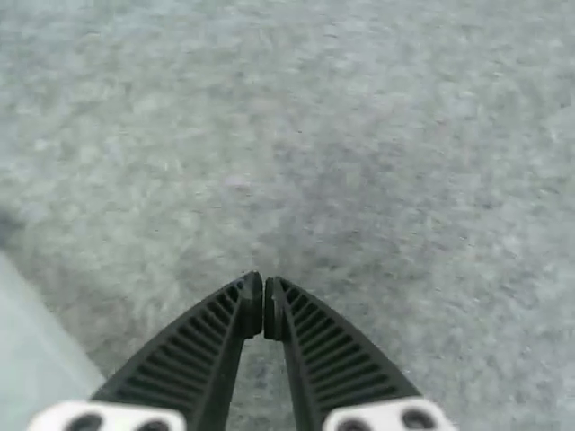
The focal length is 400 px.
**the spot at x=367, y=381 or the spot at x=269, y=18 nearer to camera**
the spot at x=367, y=381

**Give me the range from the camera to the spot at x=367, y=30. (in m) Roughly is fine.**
0.25 meters

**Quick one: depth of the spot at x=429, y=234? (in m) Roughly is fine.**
0.19 meters

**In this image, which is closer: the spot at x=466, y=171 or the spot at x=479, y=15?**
the spot at x=466, y=171

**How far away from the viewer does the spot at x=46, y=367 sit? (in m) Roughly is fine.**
0.15 meters

